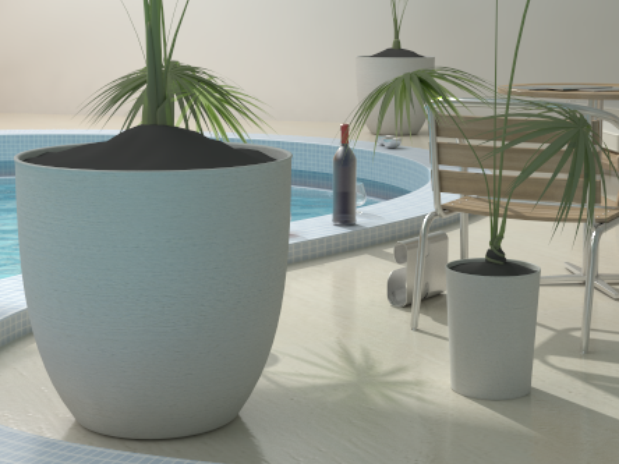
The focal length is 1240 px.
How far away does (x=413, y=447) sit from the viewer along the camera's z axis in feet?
9.35

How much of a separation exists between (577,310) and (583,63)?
6904mm

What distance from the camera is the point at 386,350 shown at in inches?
144

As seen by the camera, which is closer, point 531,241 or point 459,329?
point 459,329

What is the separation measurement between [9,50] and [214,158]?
995 cm

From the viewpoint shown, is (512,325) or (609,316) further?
(609,316)

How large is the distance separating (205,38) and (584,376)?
8.70 meters

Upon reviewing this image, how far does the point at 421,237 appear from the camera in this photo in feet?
12.8

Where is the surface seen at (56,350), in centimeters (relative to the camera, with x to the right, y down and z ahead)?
(-57, 27, 283)

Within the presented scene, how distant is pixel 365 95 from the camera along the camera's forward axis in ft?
33.1

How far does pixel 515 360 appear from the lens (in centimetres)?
318

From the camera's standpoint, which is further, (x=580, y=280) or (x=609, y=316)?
(x=580, y=280)

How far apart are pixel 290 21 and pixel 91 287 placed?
891 centimetres

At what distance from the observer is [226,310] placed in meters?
2.77

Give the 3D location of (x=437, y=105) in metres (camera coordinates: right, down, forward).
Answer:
(0.36, -0.36, 3.50)

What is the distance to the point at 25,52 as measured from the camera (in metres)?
12.2

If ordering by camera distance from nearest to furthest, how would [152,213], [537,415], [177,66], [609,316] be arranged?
[152,213] → [537,415] → [177,66] → [609,316]

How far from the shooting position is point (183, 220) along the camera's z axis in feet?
8.78

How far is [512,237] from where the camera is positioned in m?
5.51

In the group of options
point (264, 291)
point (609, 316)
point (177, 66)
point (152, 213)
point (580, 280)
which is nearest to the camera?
point (152, 213)

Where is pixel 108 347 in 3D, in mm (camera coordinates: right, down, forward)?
(-444, 254, 2746)

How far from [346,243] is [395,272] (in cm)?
94

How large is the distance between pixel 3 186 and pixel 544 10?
4883 mm
